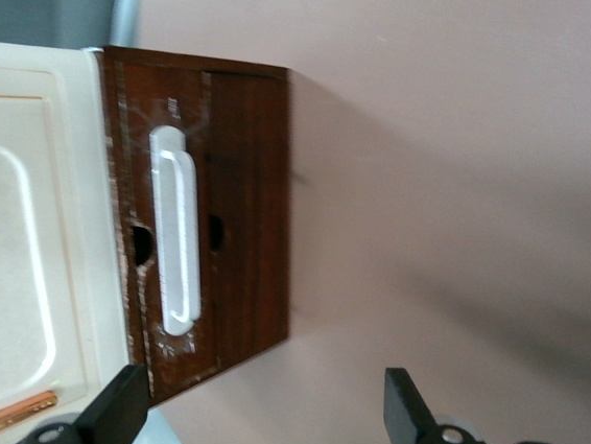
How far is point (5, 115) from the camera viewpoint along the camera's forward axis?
29.5cm

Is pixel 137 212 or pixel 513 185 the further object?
pixel 137 212

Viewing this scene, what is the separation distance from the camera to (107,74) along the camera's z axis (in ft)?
1.070

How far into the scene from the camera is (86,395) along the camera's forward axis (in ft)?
1.236

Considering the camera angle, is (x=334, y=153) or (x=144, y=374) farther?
(x=334, y=153)

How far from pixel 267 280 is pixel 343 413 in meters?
0.191

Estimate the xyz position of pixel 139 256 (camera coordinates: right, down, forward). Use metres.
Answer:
(-0.148, 0.033, 0.383)

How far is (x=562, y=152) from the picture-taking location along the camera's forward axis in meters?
0.284

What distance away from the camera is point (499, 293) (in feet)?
1.095

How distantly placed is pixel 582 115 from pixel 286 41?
0.988 feet

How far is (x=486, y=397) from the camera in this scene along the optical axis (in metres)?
0.360

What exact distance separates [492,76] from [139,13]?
2.013ft

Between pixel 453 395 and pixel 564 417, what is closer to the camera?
pixel 564 417

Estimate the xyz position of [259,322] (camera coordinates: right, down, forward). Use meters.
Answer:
(-0.045, 0.125, 0.504)

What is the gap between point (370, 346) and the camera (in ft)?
1.471

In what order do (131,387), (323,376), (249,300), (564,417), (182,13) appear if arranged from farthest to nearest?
1. (182,13)
2. (323,376)
3. (249,300)
4. (564,417)
5. (131,387)

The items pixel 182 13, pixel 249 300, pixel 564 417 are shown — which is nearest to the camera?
pixel 564 417

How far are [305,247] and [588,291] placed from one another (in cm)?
28.6

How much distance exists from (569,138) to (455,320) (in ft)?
0.580

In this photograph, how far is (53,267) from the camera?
33.6 cm

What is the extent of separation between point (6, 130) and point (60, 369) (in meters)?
0.207

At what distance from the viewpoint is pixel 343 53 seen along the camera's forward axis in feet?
1.319

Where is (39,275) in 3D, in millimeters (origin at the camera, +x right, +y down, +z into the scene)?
(-211, 44, 330)
